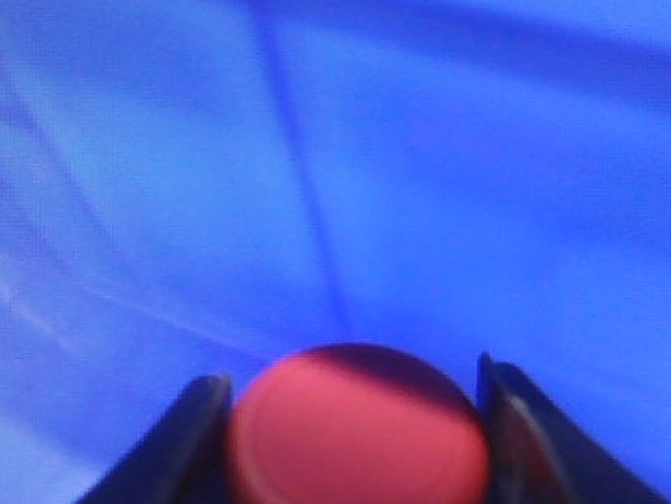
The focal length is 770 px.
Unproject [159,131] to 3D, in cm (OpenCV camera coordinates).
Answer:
(-2.9, -2.0, 12.8)

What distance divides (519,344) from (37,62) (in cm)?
9.3

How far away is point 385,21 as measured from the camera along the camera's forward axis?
8.4cm

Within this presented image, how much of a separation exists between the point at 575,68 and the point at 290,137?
46 mm

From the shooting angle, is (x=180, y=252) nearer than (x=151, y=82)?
No

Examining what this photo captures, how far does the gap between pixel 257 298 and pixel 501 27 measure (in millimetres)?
101

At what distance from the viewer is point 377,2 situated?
0.083 metres

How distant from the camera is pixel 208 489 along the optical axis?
8.4 centimetres

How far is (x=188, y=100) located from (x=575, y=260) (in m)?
0.061

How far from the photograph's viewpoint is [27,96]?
14.0 cm

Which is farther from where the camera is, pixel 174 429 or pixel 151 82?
pixel 151 82

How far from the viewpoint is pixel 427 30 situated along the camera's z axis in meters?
0.083

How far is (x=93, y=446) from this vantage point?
189 mm

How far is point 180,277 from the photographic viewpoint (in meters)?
0.178

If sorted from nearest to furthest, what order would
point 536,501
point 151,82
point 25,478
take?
point 536,501
point 151,82
point 25,478

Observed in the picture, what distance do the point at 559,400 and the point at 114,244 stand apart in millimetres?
104

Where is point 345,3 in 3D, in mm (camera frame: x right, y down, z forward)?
(1, -28, 85)

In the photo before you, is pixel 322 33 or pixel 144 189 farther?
pixel 144 189

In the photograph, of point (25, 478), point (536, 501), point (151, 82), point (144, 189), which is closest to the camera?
point (536, 501)

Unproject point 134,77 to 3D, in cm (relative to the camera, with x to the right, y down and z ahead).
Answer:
(-3.1, -2.7, 11.8)

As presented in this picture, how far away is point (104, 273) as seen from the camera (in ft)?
0.651

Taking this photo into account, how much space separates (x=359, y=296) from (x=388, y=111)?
0.175 feet

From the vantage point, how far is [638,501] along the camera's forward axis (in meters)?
0.077
